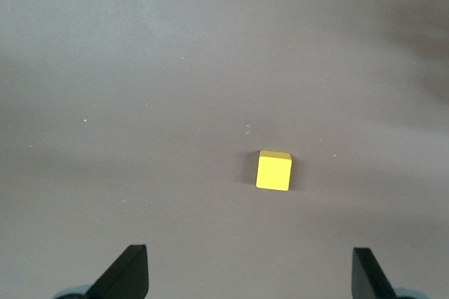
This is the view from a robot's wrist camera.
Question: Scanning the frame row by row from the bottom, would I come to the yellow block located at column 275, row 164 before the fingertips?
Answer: no

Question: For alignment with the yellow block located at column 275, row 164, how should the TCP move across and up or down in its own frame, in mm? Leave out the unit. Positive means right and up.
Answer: +13, -35

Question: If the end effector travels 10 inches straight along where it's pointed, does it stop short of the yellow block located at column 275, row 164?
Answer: yes

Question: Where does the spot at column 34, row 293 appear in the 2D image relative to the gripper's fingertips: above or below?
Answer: below

